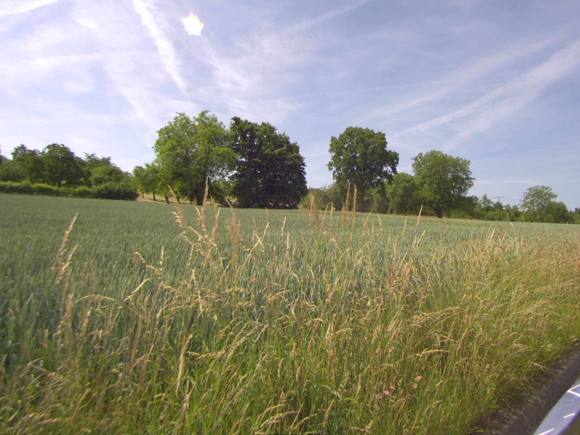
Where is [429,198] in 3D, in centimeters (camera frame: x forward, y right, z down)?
(7513, 2900, -381)

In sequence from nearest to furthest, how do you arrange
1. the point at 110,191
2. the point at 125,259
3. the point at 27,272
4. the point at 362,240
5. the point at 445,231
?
the point at 27,272 < the point at 125,259 < the point at 362,240 < the point at 445,231 < the point at 110,191

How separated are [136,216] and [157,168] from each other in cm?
3622

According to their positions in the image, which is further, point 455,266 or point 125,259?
point 455,266

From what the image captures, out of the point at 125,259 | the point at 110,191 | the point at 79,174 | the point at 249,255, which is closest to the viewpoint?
the point at 125,259

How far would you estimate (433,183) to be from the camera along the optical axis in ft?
249

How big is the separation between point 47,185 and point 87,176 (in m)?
8.20

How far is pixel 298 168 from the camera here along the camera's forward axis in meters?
51.3

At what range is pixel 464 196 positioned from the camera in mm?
79576

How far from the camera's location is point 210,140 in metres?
48.4

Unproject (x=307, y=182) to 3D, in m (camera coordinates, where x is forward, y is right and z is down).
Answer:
(55.47, 2.65, -5.24)

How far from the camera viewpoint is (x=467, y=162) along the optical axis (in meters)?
77.5

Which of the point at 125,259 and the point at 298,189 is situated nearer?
the point at 125,259

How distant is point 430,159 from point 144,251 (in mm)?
78964

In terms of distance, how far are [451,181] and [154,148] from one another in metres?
57.4

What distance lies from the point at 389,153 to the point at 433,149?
957 centimetres

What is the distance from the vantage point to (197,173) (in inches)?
1811

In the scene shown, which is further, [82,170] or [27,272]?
[82,170]

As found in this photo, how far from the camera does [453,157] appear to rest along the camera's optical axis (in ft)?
250

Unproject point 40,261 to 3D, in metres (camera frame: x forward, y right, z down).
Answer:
(3.75, -2.60, 0.44)

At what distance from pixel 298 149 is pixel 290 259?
53283mm

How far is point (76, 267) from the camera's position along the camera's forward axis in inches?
127

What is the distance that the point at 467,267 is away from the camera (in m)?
5.12
